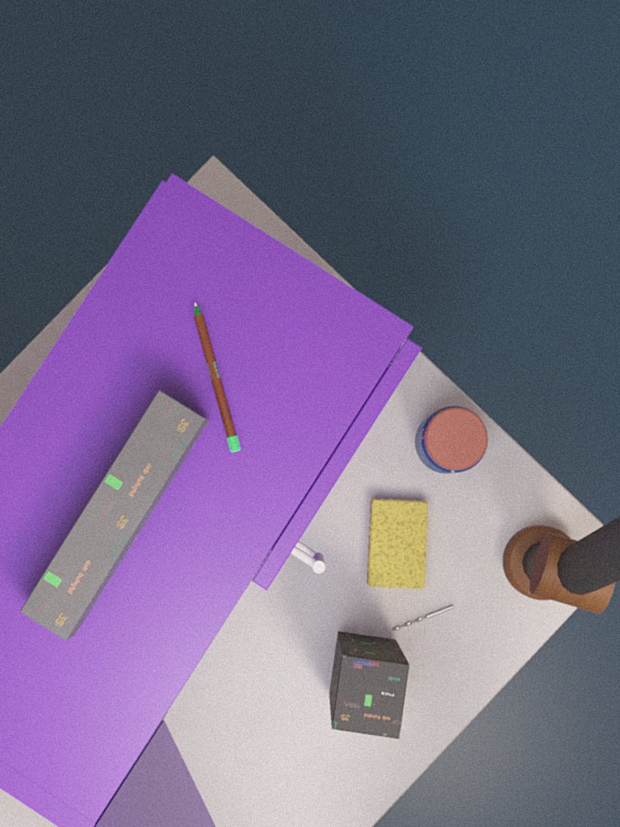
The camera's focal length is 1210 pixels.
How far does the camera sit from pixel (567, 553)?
1.14 m
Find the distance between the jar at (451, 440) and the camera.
1.29 m
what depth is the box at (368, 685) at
1.19 m
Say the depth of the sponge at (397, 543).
1.37 m
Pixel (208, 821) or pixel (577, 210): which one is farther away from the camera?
pixel (577, 210)
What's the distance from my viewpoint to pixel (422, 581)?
1.37 m
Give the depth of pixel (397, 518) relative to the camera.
1.37 m
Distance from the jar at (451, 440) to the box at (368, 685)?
0.28 m
